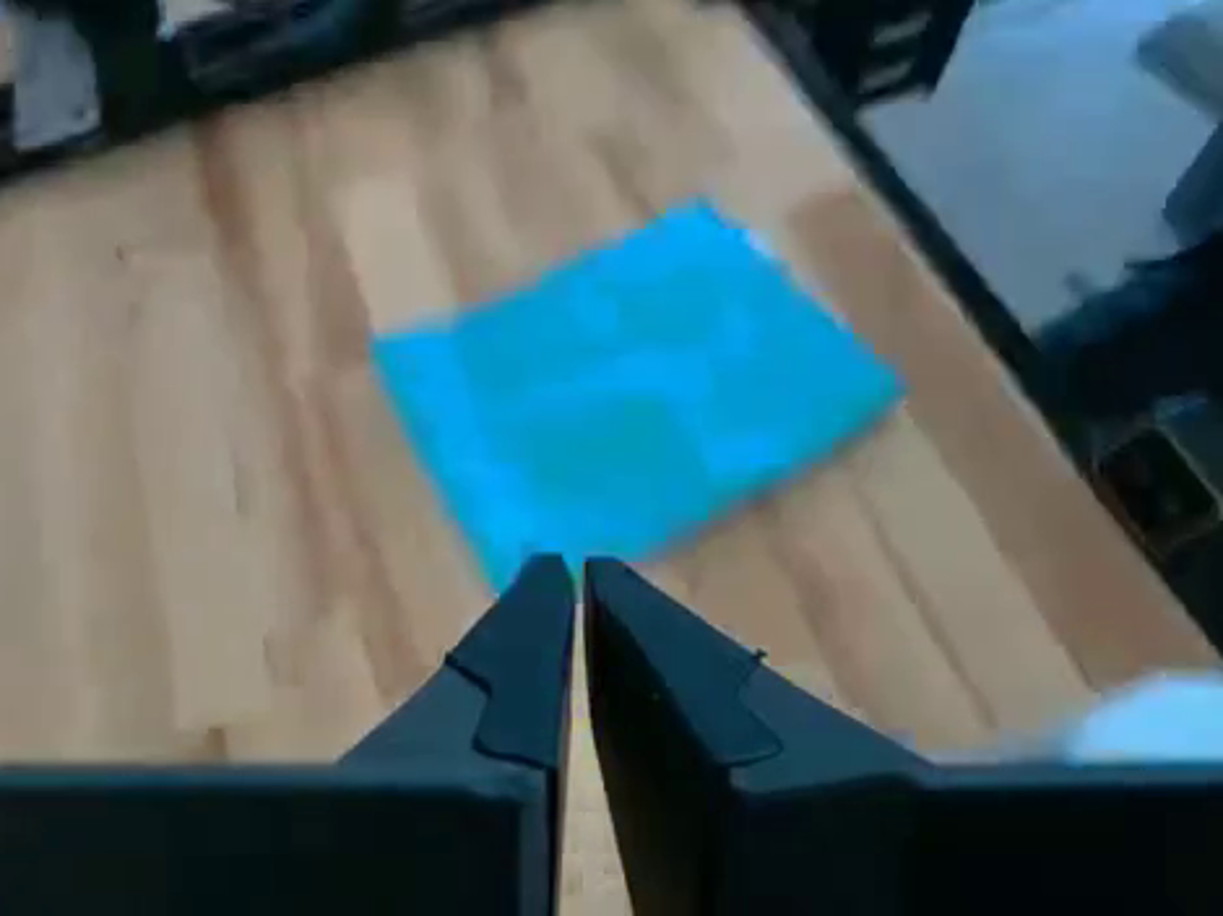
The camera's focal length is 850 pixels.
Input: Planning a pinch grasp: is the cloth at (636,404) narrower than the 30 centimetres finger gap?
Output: yes
